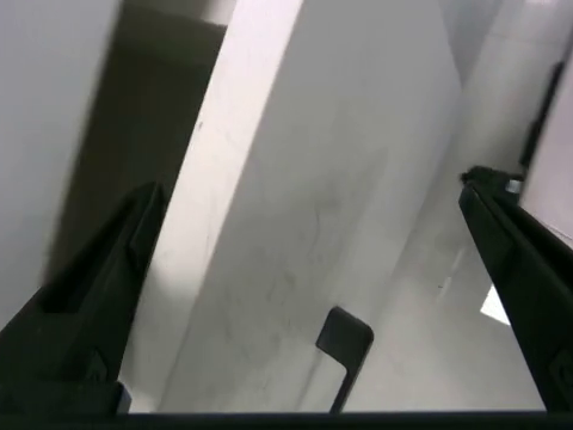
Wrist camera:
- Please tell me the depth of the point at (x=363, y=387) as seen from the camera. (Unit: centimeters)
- about 56.7 cm
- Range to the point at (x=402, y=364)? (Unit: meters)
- about 0.542 m
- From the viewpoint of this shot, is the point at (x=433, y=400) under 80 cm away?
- yes
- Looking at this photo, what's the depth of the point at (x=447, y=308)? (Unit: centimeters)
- about 52.3 cm
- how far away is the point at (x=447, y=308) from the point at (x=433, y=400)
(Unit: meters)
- about 0.126 m
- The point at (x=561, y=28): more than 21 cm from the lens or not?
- yes
